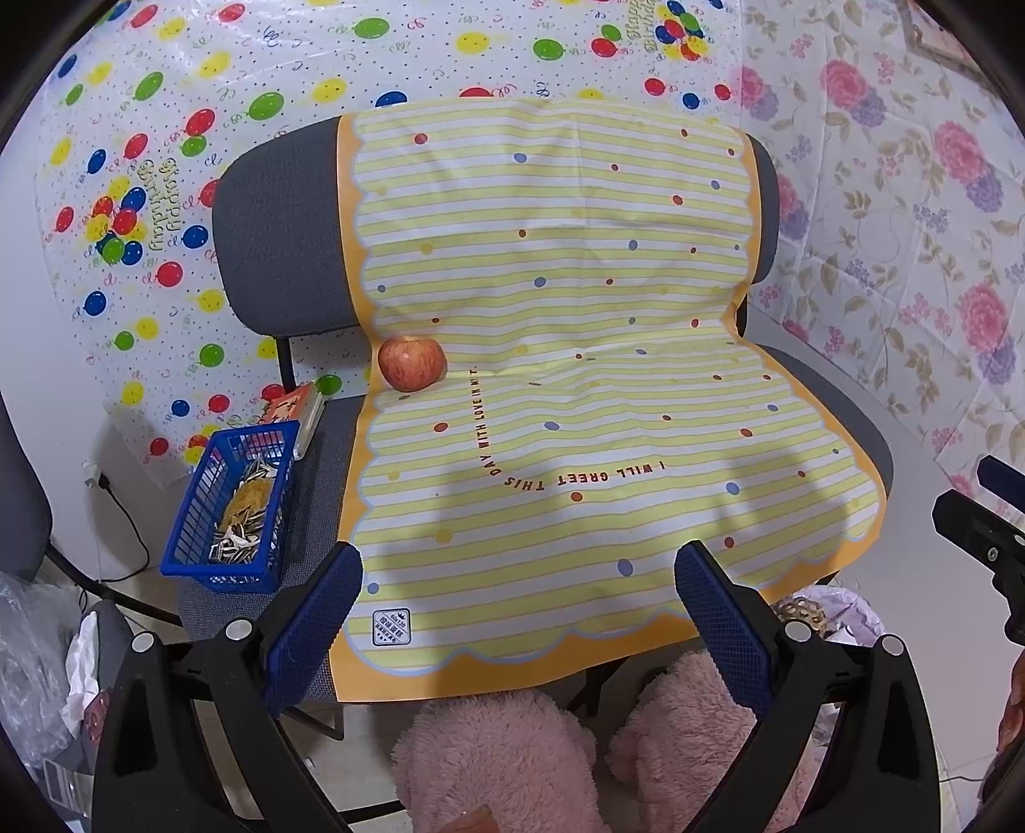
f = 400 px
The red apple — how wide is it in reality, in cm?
around 8.1 centimeters
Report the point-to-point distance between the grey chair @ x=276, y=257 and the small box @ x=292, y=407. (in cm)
around 18.7 centimeters
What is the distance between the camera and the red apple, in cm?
around 44.7 centimeters
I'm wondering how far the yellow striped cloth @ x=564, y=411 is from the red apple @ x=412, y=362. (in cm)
around 18.6 centimeters
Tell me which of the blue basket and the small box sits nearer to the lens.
the blue basket
